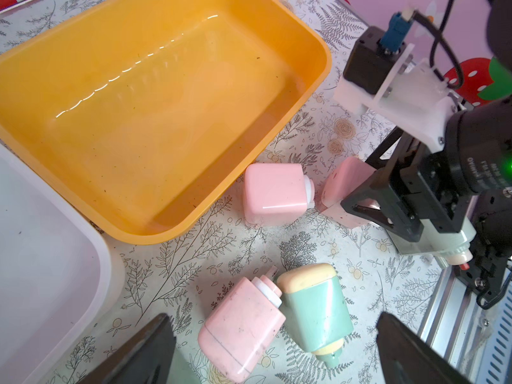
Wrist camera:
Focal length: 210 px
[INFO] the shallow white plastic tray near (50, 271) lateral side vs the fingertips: left
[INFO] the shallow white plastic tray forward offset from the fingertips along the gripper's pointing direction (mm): 107
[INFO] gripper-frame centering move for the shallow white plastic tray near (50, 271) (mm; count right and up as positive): -241, -78
